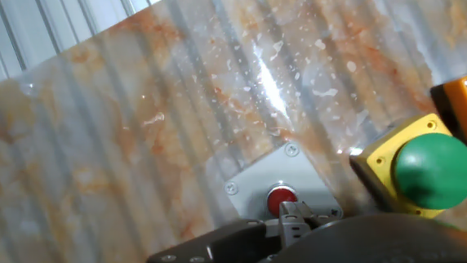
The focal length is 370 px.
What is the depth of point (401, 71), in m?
0.378
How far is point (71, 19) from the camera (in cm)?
41.6
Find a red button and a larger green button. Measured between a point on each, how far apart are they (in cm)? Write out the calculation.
Red button: at (282, 193), depth ≈ 29.0 cm
Larger green button: at (434, 166), depth ≈ 28.6 cm
Gap in the image plane ≈ 11.9 cm
Depth gap = 29.0 − 28.6 = 0.4 cm
Distance = √(gap in the image plane² + depth gap²) = √(11.9² + 0.4²) = 11.9 cm
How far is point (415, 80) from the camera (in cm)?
37.6
